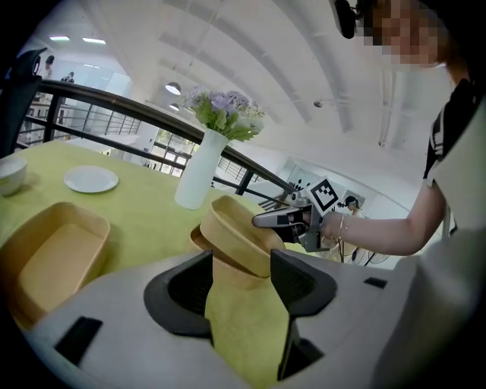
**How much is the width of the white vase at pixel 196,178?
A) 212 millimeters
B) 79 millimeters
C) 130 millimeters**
B

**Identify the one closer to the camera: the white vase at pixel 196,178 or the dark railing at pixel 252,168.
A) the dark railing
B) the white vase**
B

